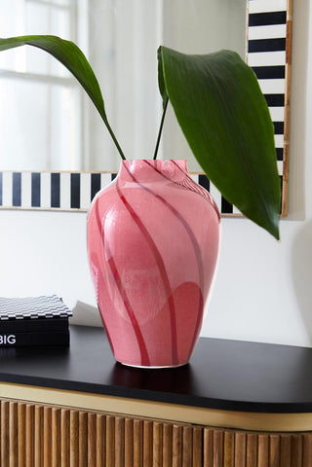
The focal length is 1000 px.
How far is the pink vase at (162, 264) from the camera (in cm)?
143.0
